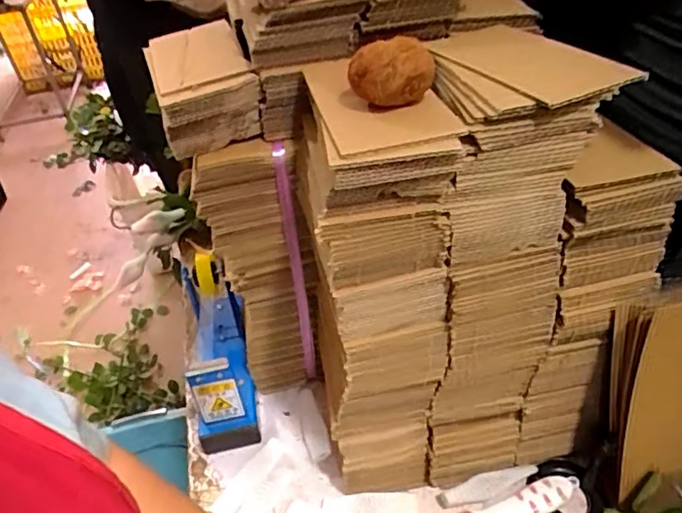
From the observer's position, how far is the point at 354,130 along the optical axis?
1.249ft

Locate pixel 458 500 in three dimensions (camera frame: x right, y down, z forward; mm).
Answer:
(108, 224, 506)

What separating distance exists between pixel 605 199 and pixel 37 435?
35.2cm

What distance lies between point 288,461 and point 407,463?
0.416 feet

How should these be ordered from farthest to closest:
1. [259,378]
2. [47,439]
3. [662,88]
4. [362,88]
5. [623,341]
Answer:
[259,378]
[623,341]
[662,88]
[362,88]
[47,439]

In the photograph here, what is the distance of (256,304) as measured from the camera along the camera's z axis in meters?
0.556

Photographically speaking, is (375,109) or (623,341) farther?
(623,341)

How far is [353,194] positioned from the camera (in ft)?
1.112

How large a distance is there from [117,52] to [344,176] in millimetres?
1108

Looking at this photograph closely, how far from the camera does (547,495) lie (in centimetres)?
49.1

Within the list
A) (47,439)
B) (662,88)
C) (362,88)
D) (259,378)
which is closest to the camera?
(47,439)

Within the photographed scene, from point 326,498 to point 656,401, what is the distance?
0.302 meters

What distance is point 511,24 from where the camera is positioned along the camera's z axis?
1.458ft

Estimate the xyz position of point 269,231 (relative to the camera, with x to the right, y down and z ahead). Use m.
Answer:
(-0.066, -0.023, 0.507)

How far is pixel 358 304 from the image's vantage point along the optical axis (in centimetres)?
37.9

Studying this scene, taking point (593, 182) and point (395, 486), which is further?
point (395, 486)

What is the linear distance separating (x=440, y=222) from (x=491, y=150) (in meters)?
0.055

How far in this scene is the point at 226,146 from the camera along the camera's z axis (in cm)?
46.8

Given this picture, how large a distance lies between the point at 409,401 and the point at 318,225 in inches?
7.32

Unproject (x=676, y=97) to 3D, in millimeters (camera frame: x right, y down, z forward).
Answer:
(238, -113, 391)

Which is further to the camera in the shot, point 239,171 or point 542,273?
point 239,171

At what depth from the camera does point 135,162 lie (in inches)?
93.16

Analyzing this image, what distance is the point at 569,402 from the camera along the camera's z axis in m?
0.483
